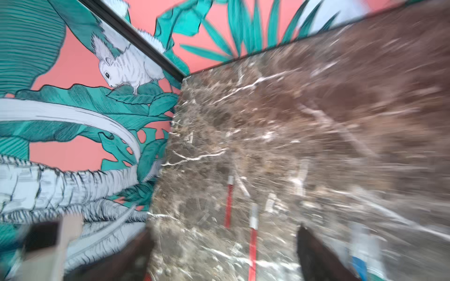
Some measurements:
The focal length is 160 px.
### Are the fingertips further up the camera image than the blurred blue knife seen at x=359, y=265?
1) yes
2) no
1) yes

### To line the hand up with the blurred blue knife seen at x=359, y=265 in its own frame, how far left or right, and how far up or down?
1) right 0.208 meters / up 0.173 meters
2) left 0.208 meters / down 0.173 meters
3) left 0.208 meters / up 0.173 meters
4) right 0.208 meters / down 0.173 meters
4) right 0.208 meters / down 0.173 meters

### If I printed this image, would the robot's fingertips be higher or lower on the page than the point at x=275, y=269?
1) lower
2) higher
2) higher

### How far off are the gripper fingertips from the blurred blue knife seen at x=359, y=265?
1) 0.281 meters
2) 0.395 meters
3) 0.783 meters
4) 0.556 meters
1) 0.281 meters

